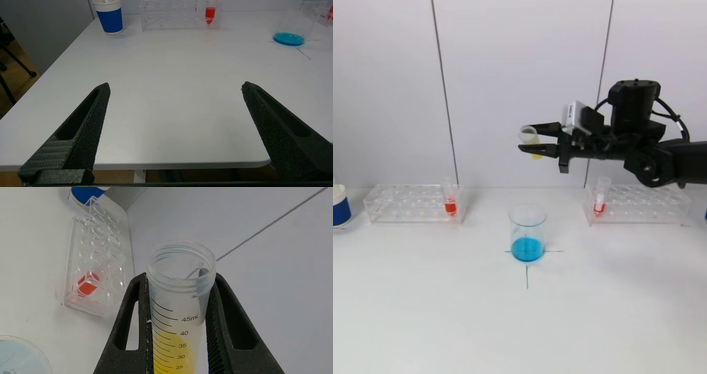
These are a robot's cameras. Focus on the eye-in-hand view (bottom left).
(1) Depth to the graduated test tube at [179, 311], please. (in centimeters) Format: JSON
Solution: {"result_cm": 11.2}
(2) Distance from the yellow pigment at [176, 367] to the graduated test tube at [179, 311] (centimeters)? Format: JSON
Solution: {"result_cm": 4.4}
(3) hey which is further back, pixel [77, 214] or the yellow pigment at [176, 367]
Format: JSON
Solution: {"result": "pixel [77, 214]"}
